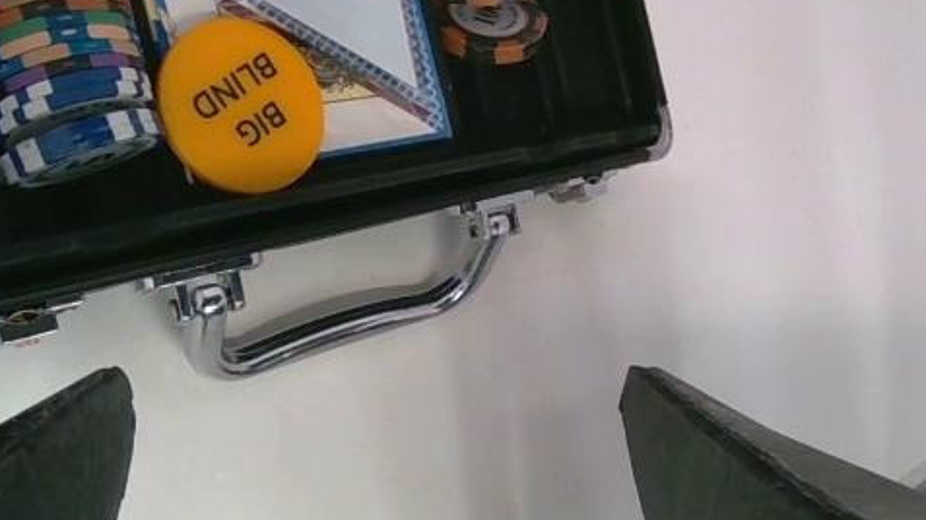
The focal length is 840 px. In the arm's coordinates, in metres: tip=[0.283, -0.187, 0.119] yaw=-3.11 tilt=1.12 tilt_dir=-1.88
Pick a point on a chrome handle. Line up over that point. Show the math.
Chrome handle: at (208, 290)
Where the gripper would land: (161, 393)
Gap right in the image ≈ 0.002 m
Gap up in the image ≈ 0.028 m
Image right, in the arm's axes = (cos(yaw), sin(yaw)) = (cos(-3.11), sin(-3.11)) = (-1.000, -0.032)
Image up, in the arm's axes = (-sin(yaw), cos(yaw)) = (0.032, -1.000)
Move = gap right · image right + gap up · image up = 0.002 · (-1.000, -0.032) + 0.028 · (0.032, -1.000) = (-0.001, -0.028) m
Target = tip + move = (0.283, -0.187) + (-0.001, -0.028) = (0.282, -0.215) m
Length of the move = √((-0.001)² + (-0.028)²) = 0.028 m
Lined up already (within 0.02 m)? 0.028 ≥ 0.02, so no
